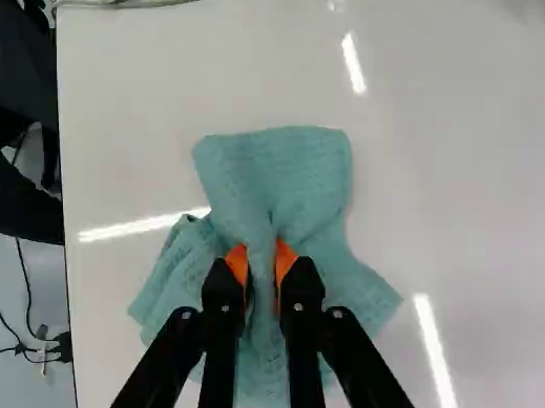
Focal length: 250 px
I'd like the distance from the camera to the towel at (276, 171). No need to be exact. 20 centimetres
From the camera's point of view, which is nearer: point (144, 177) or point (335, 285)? point (335, 285)
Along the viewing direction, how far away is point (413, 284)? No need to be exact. 20 centimetres
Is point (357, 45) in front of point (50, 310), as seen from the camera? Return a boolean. true
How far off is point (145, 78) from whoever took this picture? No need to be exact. 25 centimetres
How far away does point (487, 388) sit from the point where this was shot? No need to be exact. 18 centimetres
